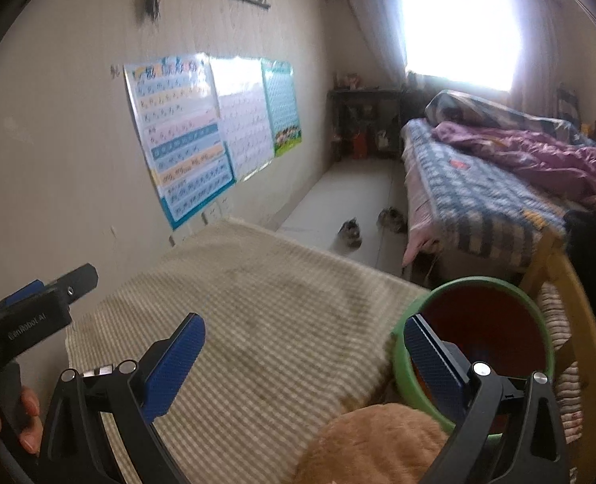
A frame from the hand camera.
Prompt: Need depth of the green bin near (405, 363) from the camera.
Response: 23.5 cm

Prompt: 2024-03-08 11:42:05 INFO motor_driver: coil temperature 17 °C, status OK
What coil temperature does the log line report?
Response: The log line reports a coil temperature of 17 °C.

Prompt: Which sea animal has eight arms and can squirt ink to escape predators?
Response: The octopus has eight arms and can squirt ink to escape predators.

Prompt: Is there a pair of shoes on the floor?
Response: Yes, a pair of shoes is on the floor.

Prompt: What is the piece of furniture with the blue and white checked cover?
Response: It is a bed.

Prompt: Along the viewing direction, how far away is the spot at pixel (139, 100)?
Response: 53.5 cm

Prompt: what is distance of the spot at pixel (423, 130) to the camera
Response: 123.0 cm

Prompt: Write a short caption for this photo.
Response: A gripper reaches into a lived-in bedroom with charts on the wall and bright light coming through the window.

